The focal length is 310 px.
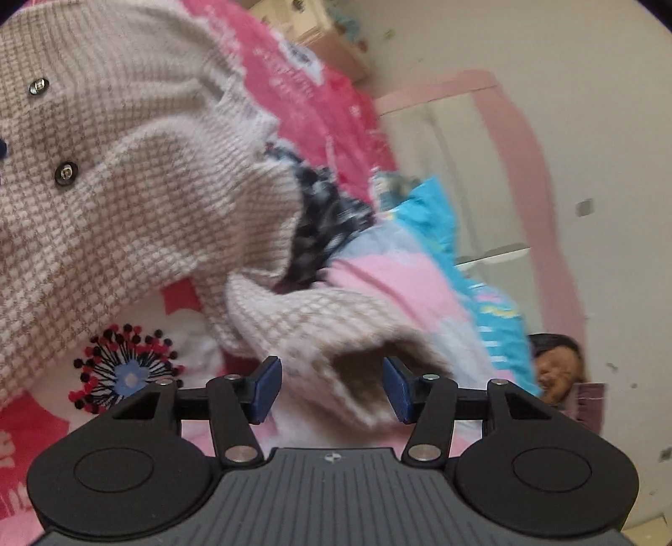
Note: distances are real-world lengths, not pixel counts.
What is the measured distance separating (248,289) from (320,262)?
0.18 m

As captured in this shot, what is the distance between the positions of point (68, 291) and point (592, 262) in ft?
4.30

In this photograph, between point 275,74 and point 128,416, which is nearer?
point 128,416

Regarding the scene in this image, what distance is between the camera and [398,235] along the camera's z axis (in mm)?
444

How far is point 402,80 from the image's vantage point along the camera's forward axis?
43.30 inches

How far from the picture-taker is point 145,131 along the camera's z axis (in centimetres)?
26.6

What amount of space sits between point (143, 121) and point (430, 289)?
0.37 m

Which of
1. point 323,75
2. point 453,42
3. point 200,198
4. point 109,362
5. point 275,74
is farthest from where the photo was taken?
point 453,42

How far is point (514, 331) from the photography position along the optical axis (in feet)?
1.42

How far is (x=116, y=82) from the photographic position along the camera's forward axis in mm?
230

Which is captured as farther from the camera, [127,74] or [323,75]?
[323,75]

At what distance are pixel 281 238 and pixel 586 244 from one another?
106.2 cm

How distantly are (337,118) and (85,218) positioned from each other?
71.0cm

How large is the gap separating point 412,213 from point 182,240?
1.487ft

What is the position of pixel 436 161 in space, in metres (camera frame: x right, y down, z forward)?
(0.356, -0.442, 0.996)

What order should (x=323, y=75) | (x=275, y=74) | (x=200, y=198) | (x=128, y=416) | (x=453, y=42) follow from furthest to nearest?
(x=453, y=42), (x=323, y=75), (x=275, y=74), (x=200, y=198), (x=128, y=416)

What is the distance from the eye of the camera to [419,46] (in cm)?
103.4

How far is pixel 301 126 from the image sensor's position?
2.004 feet

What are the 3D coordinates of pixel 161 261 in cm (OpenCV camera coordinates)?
(-16.5, -2.6, 26.9)

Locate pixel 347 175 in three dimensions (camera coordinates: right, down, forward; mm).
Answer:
(31, -270, 724)

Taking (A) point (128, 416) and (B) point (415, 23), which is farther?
(B) point (415, 23)

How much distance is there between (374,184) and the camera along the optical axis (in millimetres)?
828

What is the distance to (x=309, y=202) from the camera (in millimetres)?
443
